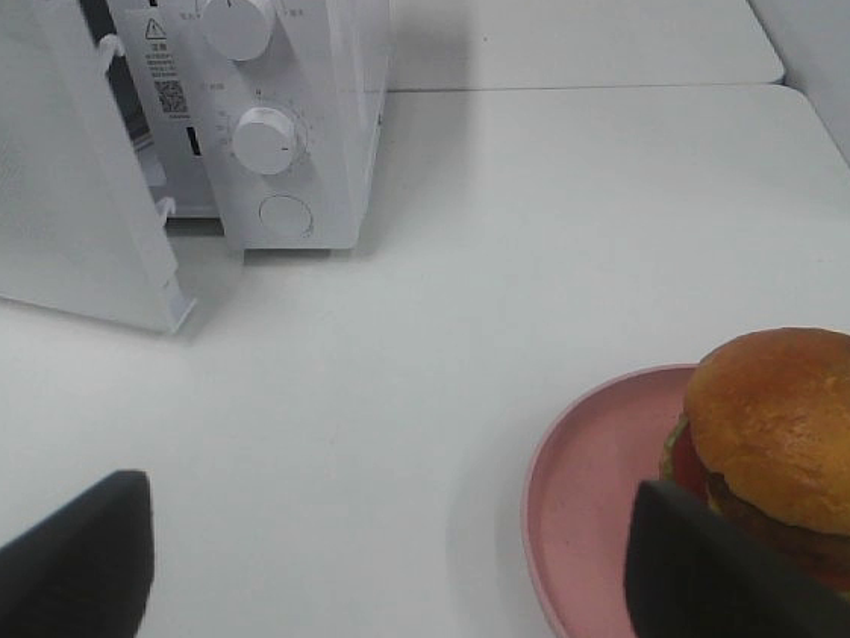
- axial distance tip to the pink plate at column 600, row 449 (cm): 23.8
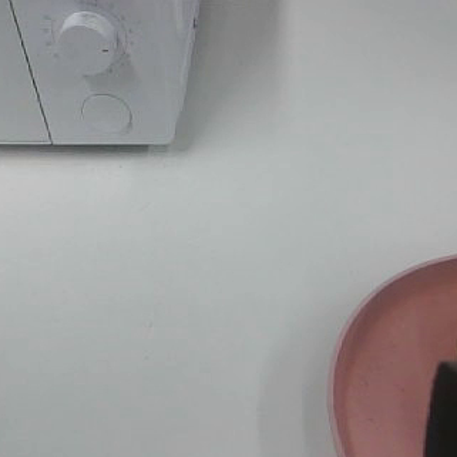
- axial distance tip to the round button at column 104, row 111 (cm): 40.4
